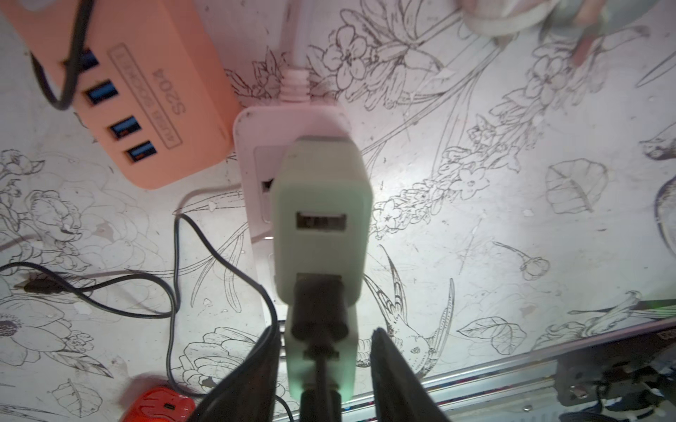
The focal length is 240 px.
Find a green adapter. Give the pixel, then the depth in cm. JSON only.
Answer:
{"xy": [321, 190], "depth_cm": 5.6}

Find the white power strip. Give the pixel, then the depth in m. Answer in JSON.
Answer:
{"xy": [293, 123], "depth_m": 0.093}

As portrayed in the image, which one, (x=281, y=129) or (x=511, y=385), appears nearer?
(x=281, y=129)

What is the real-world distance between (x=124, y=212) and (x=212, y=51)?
0.103 meters

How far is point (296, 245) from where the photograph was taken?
6.2 cm

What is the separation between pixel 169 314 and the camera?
175mm

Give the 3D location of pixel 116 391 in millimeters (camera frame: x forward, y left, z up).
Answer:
(214, 190, -157)

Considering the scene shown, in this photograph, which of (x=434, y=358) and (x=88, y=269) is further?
(x=434, y=358)

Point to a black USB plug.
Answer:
(317, 303)

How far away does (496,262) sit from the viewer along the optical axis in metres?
0.170

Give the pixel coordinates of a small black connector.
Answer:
(39, 287)

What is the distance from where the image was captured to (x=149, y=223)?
0.143 m

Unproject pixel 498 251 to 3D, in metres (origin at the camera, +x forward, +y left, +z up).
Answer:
(0.165, -0.120, -0.029)

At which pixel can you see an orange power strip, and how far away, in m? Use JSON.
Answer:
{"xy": [120, 83], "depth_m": 0.084}

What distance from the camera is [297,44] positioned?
10.7cm

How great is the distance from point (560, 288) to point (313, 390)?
8.29 inches

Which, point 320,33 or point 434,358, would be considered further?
point 434,358

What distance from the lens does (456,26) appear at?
108 mm

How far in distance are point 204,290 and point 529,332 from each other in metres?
0.268

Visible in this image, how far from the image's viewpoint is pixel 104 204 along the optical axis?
13.7cm

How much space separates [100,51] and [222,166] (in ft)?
0.200

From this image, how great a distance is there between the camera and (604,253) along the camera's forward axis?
0.170m
